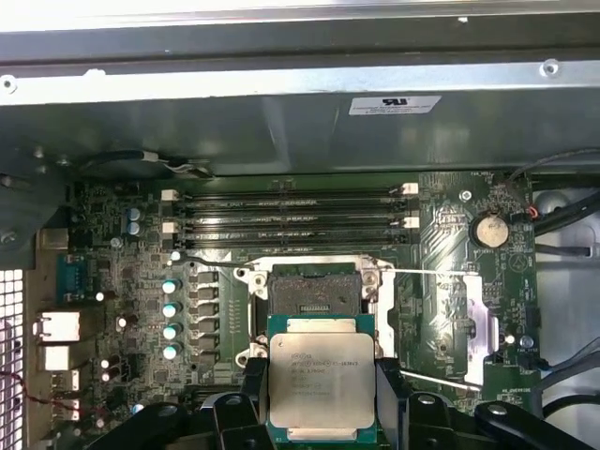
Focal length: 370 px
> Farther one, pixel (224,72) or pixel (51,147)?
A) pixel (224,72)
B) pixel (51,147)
B
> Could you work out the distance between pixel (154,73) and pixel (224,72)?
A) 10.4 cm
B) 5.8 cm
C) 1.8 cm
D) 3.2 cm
C
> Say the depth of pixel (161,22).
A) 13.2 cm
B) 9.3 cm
B
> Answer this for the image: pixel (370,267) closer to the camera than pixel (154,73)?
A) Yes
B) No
B
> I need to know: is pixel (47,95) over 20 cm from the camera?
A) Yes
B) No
B
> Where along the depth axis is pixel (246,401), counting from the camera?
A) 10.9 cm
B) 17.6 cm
A
